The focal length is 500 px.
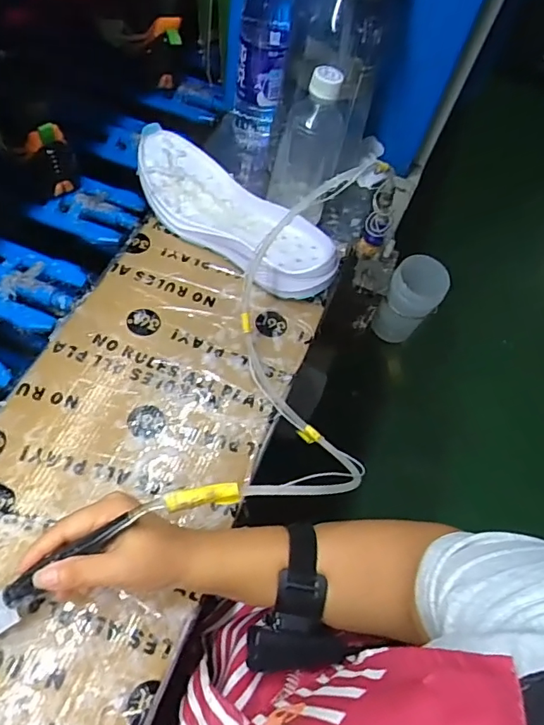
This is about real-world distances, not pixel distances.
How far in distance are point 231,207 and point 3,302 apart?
11.04 inches

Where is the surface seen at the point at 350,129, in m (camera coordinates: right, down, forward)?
(0.091, -0.272, 0.586)

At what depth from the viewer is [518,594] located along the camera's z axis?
24.4 cm

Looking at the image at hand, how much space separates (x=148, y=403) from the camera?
1.567 feet

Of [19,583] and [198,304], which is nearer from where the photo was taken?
[19,583]

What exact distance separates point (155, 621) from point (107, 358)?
24.1 centimetres

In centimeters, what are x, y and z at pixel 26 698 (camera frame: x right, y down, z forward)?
(-17.4, 23.7, 35.5)

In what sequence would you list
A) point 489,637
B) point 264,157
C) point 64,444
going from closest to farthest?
1. point 489,637
2. point 64,444
3. point 264,157

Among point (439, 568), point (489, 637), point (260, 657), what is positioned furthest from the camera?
point (260, 657)

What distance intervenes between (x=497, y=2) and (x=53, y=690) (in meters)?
0.762

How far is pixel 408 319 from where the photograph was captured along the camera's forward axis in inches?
28.44

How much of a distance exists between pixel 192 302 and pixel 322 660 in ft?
1.181

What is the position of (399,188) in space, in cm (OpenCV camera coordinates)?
(18.8, -25.7, 74.2)

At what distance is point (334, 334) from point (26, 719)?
0.949m

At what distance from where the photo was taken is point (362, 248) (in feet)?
2.090

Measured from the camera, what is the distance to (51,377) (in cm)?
47.6

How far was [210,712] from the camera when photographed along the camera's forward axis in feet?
1.208

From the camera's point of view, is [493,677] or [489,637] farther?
[489,637]

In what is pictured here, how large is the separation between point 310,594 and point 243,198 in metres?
0.437

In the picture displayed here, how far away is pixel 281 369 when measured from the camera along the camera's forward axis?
52.1 centimetres

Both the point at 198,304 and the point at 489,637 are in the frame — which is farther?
the point at 198,304

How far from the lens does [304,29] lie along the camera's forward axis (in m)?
0.523

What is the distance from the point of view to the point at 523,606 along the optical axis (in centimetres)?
23.4
